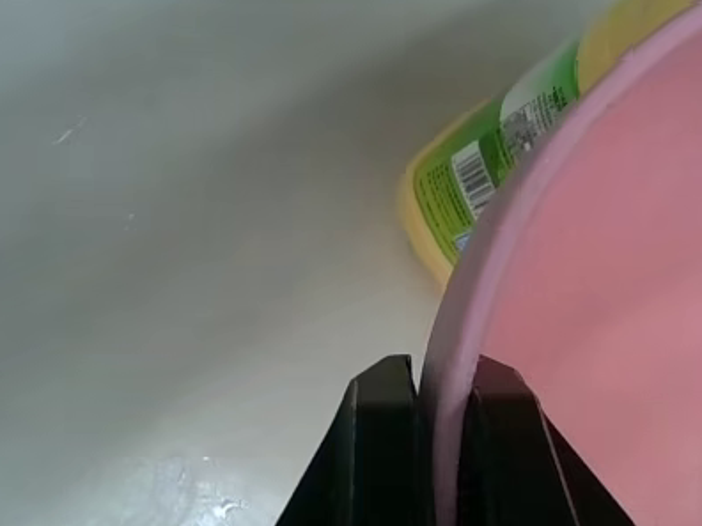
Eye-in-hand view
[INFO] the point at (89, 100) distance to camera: 0.24 metres
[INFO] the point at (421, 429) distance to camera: 0.07 metres
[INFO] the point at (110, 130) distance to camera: 0.24 metres
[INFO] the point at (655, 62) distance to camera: 0.08 metres
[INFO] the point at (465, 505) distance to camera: 0.07 metres
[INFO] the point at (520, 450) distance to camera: 0.07 metres
